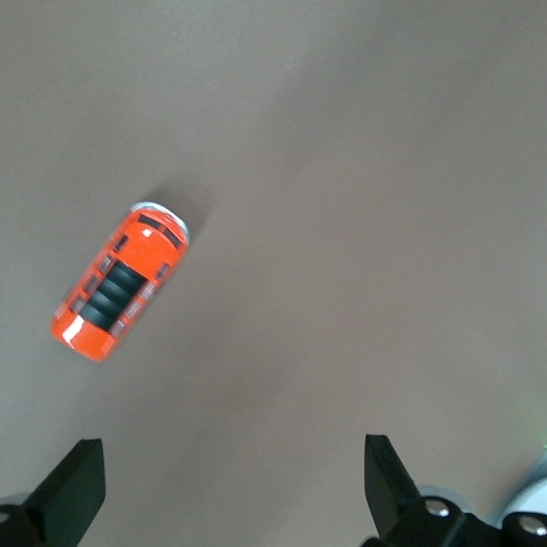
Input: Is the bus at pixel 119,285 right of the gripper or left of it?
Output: left
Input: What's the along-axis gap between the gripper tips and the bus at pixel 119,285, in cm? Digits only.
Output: 15.4
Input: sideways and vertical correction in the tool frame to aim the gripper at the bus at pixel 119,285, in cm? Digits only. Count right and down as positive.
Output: (-9.3, -4.4)
